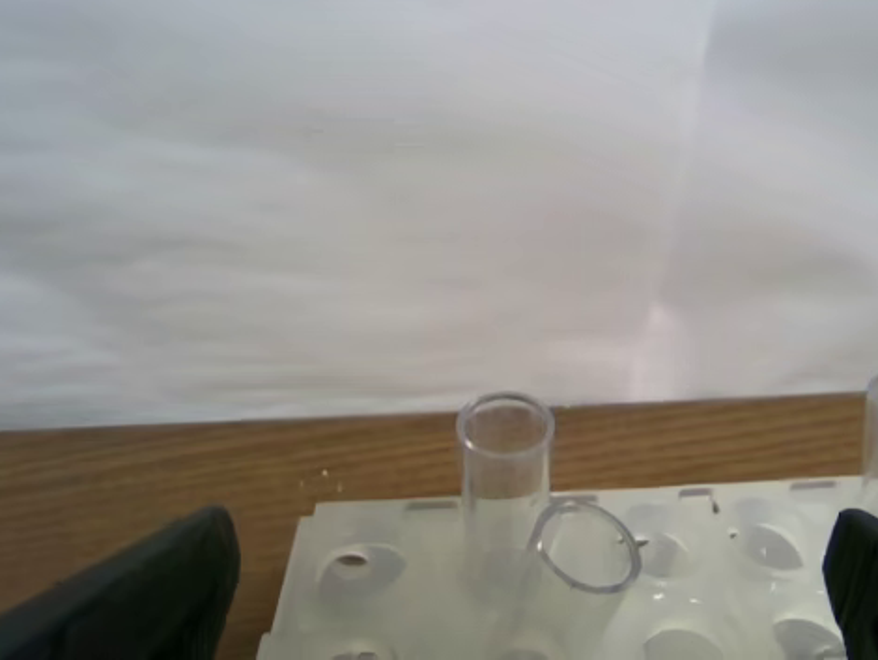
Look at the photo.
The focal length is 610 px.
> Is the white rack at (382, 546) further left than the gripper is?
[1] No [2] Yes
[2] Yes
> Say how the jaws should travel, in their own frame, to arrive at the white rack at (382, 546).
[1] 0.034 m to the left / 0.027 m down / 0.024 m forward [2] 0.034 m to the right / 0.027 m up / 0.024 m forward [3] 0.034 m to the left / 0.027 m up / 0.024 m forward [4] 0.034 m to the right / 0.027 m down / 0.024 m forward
[1] 0.034 m to the left / 0.027 m down / 0.024 m forward
